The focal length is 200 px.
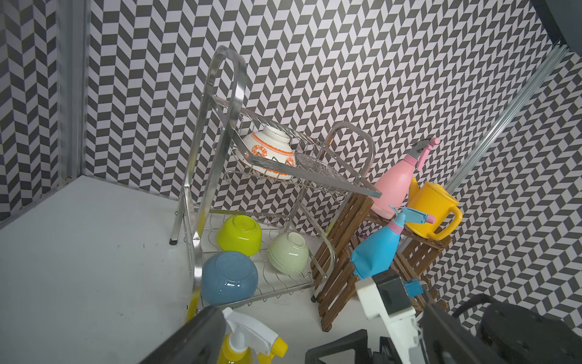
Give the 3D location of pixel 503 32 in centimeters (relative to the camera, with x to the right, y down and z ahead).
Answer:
(61.7, -44.9, 61.9)

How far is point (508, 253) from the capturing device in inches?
26.29

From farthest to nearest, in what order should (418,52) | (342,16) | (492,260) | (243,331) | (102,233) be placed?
(492,260)
(418,52)
(342,16)
(102,233)
(243,331)

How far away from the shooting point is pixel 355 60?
58.2 centimetres

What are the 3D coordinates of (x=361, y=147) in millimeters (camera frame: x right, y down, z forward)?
(205, -131, 694)

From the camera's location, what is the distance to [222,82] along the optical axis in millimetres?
534

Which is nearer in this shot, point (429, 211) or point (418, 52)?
point (429, 211)

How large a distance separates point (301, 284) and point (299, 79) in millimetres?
537

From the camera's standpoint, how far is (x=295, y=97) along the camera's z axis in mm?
597

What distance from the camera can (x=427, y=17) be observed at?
56.1cm

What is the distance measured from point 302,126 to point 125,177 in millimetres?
537

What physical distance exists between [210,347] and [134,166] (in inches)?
26.71

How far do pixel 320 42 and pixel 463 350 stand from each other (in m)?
0.632

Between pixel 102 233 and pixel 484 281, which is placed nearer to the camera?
pixel 102 233

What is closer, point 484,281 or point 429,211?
point 429,211

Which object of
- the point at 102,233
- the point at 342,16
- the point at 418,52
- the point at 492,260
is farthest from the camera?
the point at 492,260

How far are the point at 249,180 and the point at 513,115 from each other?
3.235ft

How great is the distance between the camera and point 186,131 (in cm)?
57.3

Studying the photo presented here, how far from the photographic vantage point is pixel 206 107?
381 mm

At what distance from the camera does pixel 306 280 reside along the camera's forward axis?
1.947 ft

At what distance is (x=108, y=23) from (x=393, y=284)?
0.684 m

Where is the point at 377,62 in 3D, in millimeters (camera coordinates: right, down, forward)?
(224, -348, 598)

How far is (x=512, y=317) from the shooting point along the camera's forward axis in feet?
0.590
